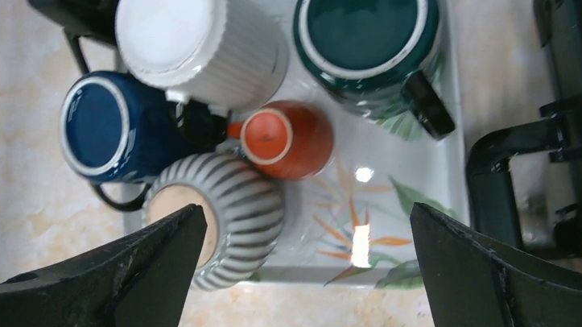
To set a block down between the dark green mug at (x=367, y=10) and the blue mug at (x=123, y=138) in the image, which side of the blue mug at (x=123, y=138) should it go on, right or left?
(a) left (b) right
b
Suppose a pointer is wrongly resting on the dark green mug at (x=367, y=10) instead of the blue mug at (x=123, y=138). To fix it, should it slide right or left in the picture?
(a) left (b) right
a
